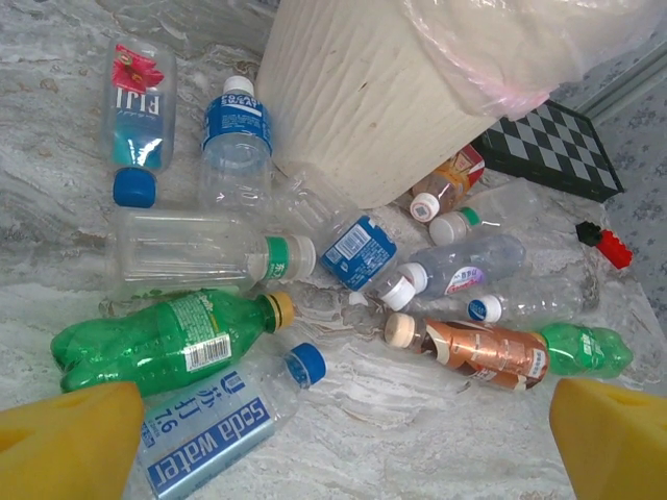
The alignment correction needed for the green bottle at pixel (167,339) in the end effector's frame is 11.2 cm left and 9.1 cm down.
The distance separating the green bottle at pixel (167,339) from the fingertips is 20.1 cm.
